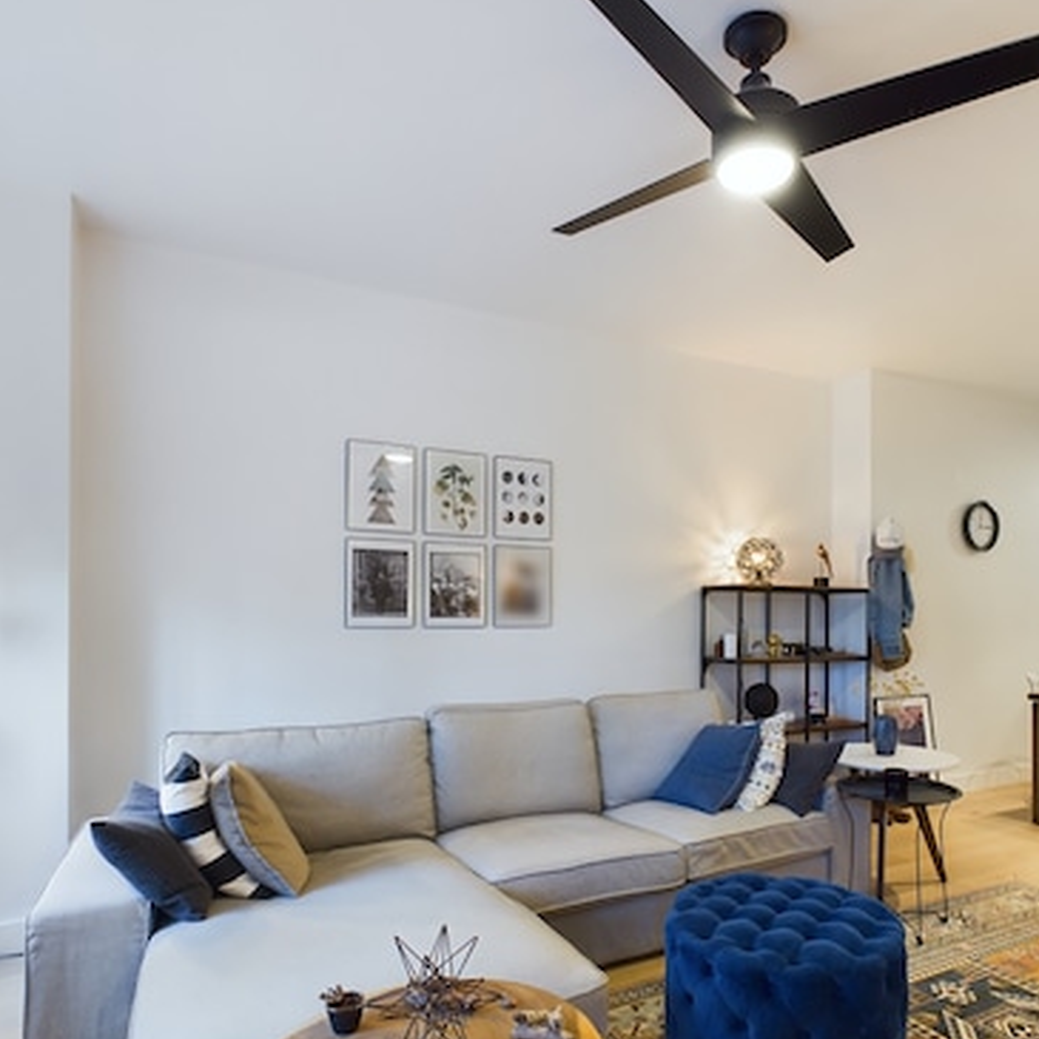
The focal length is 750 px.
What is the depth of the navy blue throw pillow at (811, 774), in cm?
324.4
